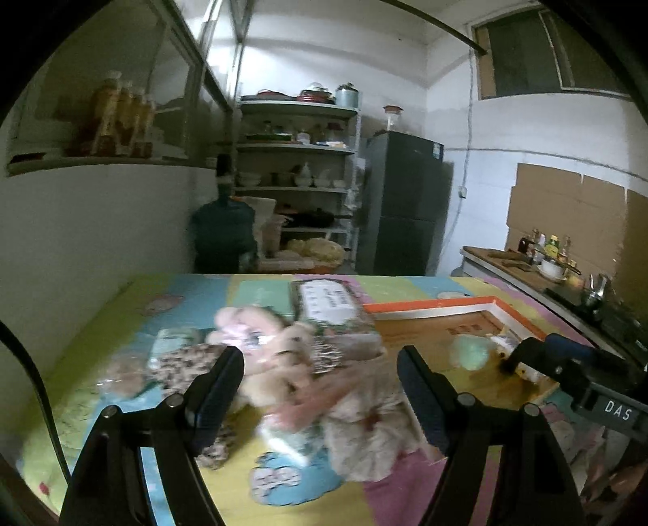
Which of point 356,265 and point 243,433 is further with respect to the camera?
point 356,265

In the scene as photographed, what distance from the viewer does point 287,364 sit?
0.194 meters

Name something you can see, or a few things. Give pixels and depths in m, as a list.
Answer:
- patchwork mat [122,344]: 0.253 m
- white label [328,304]: 0.286 m
- pink plush [239,324]: 0.208 m

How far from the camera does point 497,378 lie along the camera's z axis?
0.241 meters

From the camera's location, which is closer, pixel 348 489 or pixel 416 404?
pixel 416 404

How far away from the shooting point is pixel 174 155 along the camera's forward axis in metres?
0.845

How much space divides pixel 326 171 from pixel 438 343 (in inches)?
77.39

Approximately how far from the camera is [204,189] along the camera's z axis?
42.25 inches

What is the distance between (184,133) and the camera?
90.0 centimetres

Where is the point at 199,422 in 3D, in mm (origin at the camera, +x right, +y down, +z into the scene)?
(-38, 44, 62)

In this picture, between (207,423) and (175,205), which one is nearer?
(207,423)

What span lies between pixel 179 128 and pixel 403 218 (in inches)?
69.69

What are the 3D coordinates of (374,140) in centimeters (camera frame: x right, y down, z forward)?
(46.1, -125.2, 189.6)

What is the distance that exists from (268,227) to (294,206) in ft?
2.696

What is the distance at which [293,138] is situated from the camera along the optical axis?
6.413 feet

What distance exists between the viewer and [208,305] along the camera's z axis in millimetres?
375

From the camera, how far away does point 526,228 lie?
121.3 cm

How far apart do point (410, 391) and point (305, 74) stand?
104.43 inches
